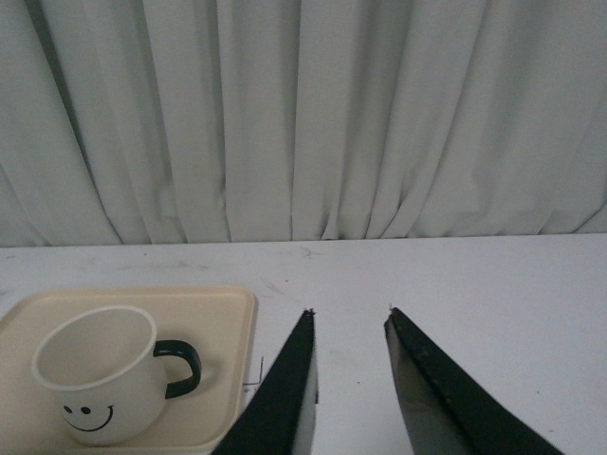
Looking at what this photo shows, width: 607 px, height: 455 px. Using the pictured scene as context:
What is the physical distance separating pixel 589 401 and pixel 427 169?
12.60 inches

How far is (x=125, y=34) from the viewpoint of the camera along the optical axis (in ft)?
1.397

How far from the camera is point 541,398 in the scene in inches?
14.77

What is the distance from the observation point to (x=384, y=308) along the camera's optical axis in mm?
487

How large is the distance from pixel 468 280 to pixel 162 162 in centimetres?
46.1

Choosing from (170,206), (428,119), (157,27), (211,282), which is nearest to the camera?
(157,27)

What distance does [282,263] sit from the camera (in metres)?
0.571

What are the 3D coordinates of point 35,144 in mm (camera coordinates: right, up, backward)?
(-354, 115, -492)

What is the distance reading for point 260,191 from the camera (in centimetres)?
55.5

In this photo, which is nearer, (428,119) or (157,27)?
(157,27)

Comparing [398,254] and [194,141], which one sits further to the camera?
[398,254]

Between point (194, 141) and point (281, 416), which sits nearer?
point (281, 416)

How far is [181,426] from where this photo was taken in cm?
34.5

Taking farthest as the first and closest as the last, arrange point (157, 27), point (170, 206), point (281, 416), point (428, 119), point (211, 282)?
point (170, 206) > point (211, 282) > point (428, 119) > point (157, 27) > point (281, 416)

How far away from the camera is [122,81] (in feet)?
1.470

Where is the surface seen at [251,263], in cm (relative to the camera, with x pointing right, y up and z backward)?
(-7.9, -4.8, -56.9)

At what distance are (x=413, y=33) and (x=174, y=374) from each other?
45.7 cm

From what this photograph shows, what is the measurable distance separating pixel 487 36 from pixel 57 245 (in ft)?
2.264

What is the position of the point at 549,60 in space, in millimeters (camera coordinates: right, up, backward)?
(300, 210, -457)

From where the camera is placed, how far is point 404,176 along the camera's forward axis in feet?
1.779

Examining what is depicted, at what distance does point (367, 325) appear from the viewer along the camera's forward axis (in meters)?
0.460

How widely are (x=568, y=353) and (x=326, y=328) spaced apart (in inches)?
10.83

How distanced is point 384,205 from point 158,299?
0.347 m
